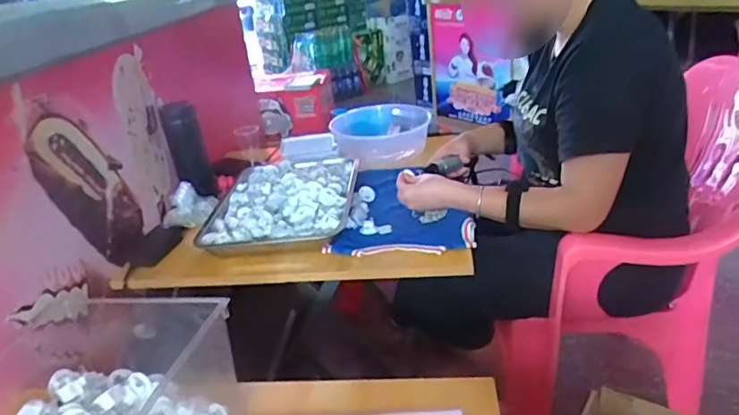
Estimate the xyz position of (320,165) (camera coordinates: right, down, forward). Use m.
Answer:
(-0.108, -0.094, 1.167)

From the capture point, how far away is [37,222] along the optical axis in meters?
0.766

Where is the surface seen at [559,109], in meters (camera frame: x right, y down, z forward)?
(0.312, -0.161, 0.866)

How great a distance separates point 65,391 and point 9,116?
390 millimetres

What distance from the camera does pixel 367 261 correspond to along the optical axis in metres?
0.881

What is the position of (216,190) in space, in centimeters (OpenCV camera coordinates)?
(-34.7, -3.7, 119.4)

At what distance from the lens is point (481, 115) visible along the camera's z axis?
2380 millimetres

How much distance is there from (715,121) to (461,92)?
1.308 meters

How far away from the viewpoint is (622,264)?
884 mm

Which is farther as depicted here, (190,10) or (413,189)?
(190,10)

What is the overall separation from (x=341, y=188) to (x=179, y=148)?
0.367 meters

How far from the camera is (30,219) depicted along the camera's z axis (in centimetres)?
75.4

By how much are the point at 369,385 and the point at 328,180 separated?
0.473 meters

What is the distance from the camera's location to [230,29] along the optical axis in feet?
4.965

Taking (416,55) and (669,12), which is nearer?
(669,12)

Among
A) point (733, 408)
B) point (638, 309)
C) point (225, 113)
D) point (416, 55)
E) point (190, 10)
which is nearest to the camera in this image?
point (638, 309)

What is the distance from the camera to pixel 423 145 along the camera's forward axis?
1.249 meters

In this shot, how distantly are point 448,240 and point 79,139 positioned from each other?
629 mm

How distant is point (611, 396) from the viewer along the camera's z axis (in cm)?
77.5

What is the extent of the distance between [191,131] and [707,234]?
3.216 feet

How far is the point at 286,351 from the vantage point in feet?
5.295

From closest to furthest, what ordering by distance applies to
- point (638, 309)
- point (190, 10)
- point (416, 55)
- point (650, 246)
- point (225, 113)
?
point (650, 246) < point (638, 309) < point (190, 10) < point (225, 113) < point (416, 55)

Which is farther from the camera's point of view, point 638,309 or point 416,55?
point 416,55
